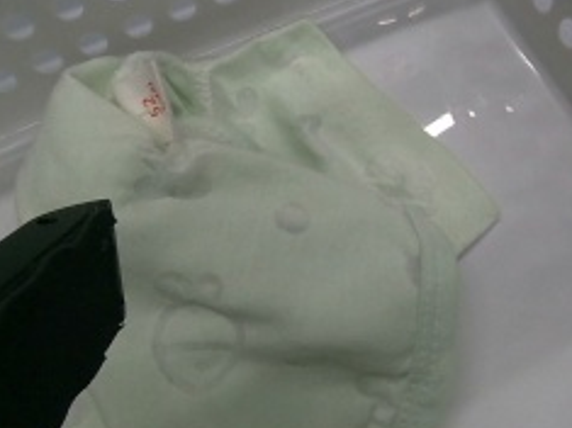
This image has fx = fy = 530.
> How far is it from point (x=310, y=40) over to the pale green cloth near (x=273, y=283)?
8.2 centimeters.
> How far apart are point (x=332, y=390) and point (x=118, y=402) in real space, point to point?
5.4 centimeters.
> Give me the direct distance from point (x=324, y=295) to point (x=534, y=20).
11.3 centimeters.
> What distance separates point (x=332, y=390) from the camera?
14.0 centimeters.
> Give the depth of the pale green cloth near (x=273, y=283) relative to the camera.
13.7 centimeters.
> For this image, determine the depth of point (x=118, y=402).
13.5 centimeters.
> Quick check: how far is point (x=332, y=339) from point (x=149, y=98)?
8.0 centimeters.
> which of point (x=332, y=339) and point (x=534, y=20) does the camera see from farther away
Point (x=534, y=20).
